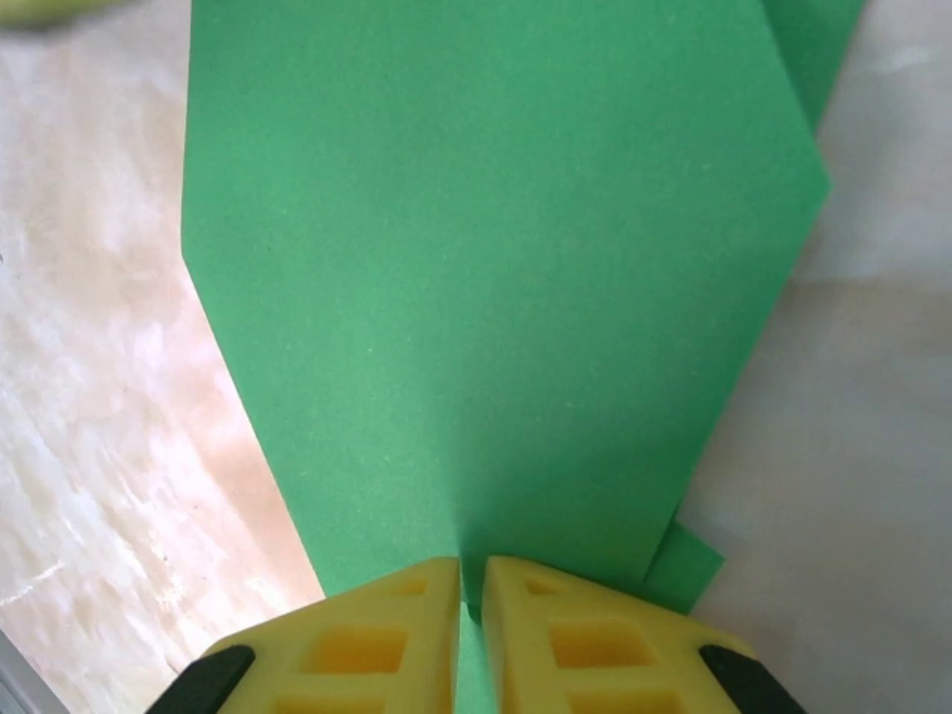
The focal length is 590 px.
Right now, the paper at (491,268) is 5.1 cm from the gripper tips.
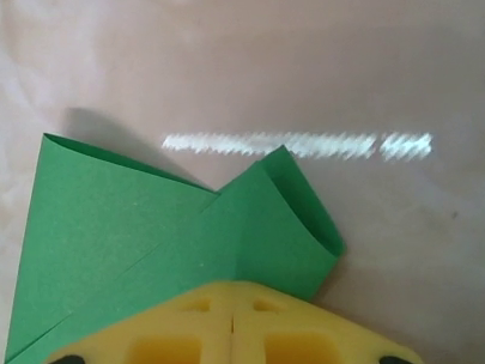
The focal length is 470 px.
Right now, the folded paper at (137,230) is 2.7 cm from the gripper tips.
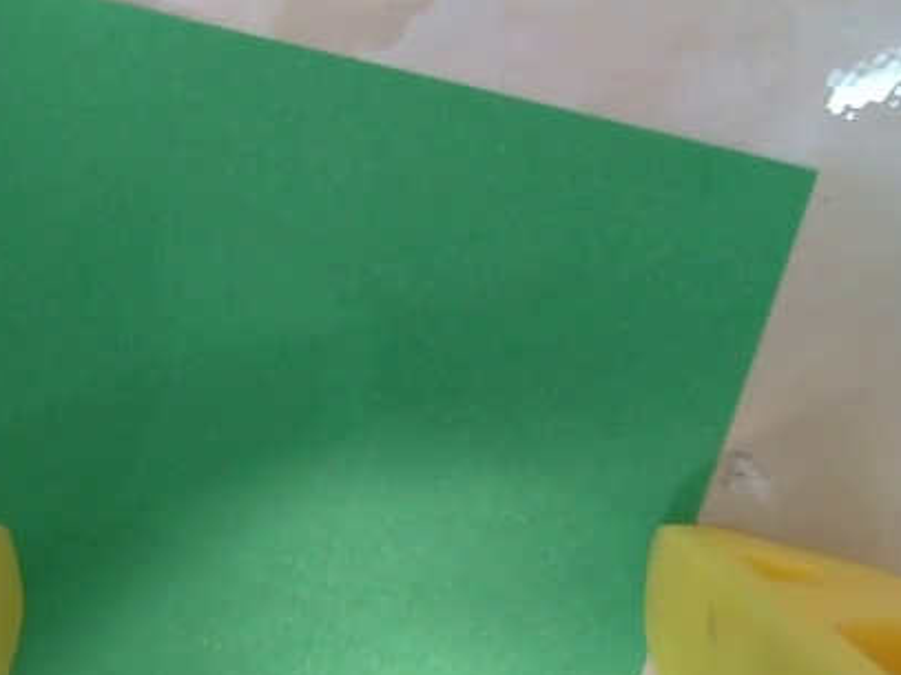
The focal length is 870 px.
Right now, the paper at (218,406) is 2.1 cm from the gripper tips.
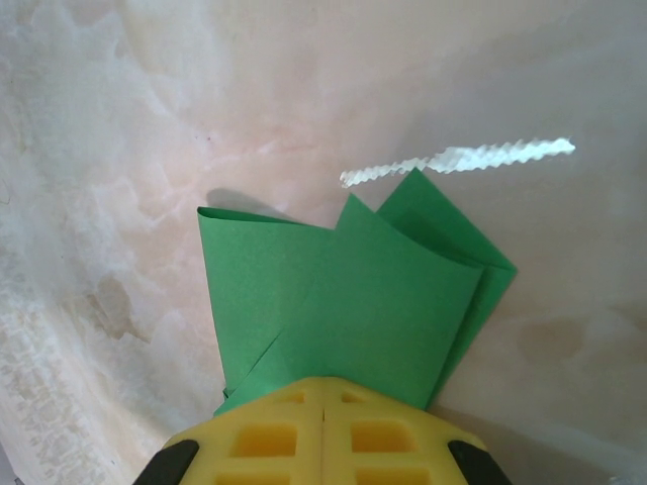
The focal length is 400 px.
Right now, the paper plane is 2.9 cm from the gripper tips.
